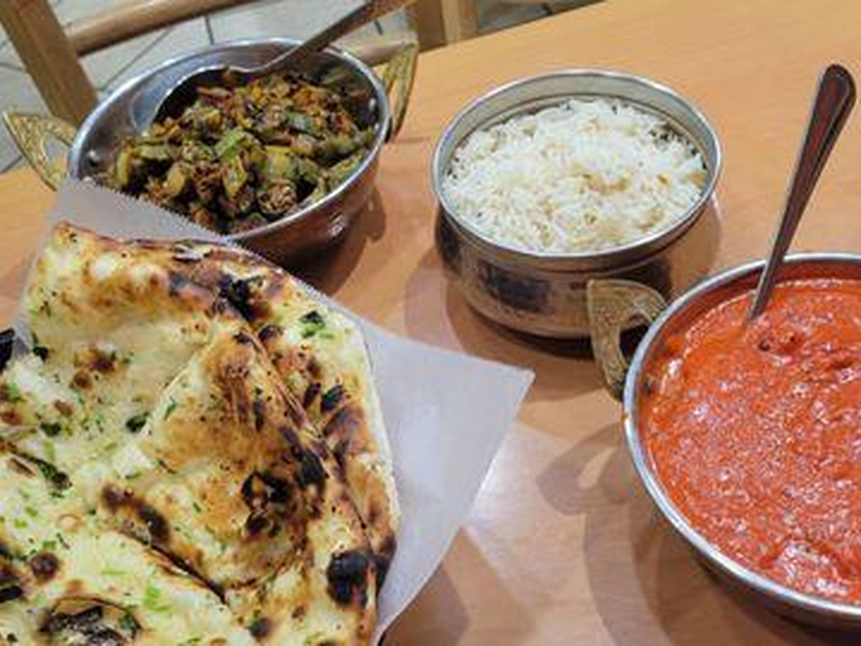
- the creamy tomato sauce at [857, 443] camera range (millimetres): 467
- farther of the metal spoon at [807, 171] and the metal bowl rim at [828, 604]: metal spoon
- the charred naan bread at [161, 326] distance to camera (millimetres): 497
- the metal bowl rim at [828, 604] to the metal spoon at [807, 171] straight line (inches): 6.2
